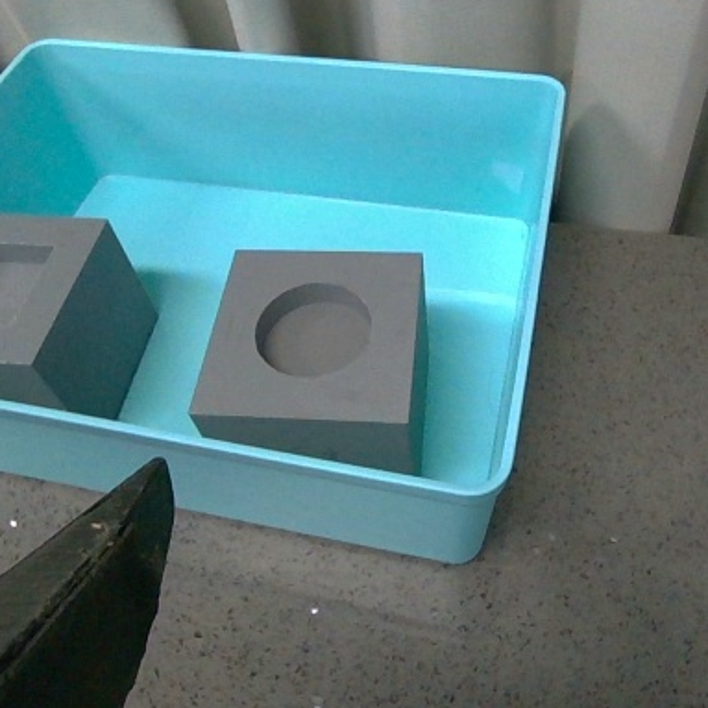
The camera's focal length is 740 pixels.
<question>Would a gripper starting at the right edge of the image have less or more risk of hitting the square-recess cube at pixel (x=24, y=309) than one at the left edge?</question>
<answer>Less.</answer>
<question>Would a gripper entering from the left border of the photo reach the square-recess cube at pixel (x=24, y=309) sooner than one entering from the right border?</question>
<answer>Yes.</answer>
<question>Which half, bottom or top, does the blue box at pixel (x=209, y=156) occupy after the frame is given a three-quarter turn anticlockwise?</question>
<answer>Top.</answer>
